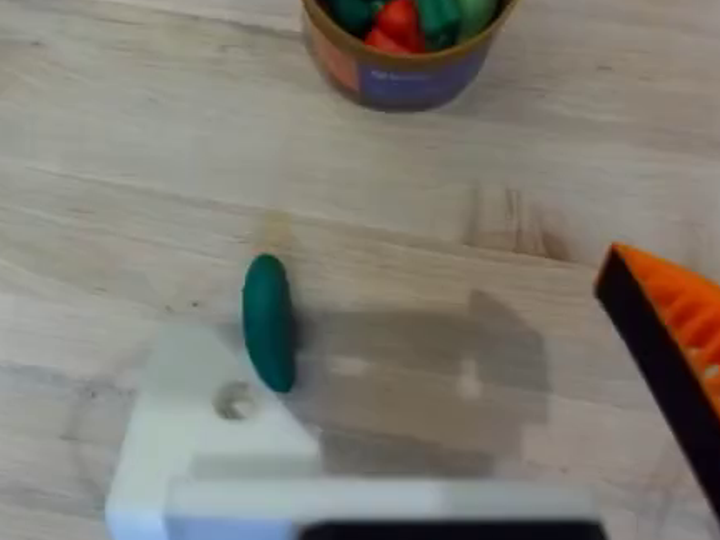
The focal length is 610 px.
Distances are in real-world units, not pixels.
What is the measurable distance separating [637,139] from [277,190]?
27.4cm

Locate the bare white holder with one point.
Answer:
[202, 449]

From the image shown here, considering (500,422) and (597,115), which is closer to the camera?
(500,422)

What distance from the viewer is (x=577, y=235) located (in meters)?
0.453

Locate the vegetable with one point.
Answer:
(269,319)

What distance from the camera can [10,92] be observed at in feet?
1.530

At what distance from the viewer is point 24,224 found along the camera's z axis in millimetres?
435

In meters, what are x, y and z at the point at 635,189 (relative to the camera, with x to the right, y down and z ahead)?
(0.202, -0.060, 0.465)

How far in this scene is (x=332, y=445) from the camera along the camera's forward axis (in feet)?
1.329

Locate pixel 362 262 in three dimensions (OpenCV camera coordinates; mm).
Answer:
(1, -5, 441)

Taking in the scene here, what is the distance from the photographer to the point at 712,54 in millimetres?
498

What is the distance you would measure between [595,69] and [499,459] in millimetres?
308

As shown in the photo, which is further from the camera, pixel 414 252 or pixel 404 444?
pixel 414 252

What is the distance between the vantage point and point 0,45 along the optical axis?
477 mm

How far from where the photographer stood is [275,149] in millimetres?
460

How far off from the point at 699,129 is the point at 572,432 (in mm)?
252

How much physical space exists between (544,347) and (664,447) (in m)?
0.097

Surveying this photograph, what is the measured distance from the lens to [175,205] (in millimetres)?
446
